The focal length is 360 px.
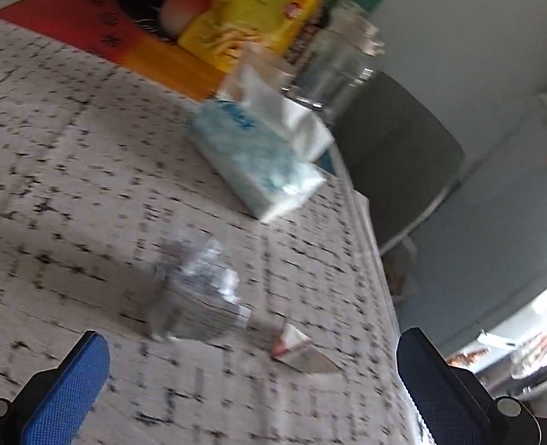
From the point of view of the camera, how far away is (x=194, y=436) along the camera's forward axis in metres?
0.20

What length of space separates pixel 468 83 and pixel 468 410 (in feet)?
3.89

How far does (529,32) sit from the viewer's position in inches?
32.97

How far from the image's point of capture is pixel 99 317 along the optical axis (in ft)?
0.69

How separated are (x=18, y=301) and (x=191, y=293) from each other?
113 mm

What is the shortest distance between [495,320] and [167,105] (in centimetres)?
110.2

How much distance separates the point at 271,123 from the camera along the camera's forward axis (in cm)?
37.8

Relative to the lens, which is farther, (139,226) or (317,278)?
(317,278)

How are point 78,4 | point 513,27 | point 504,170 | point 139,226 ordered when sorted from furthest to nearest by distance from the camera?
1. point 504,170
2. point 513,27
3. point 78,4
4. point 139,226

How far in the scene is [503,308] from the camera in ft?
3.15

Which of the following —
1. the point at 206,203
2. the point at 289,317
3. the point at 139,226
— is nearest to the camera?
the point at 139,226

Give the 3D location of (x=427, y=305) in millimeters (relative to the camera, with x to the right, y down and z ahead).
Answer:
(565, 295, 1214)

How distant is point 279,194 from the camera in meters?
0.37

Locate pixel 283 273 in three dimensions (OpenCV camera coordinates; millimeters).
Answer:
(10, 49, 354)

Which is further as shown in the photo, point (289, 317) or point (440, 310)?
point (440, 310)

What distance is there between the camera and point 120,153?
1.063ft

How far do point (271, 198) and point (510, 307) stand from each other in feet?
3.24

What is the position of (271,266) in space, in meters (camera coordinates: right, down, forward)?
(-0.002, 0.042, 0.349)

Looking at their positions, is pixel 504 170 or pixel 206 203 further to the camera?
pixel 504 170

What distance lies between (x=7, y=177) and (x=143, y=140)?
15.8 centimetres

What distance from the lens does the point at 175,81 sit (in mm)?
487

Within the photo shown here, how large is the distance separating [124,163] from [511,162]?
124.7 centimetres

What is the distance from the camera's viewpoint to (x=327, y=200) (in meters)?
0.51
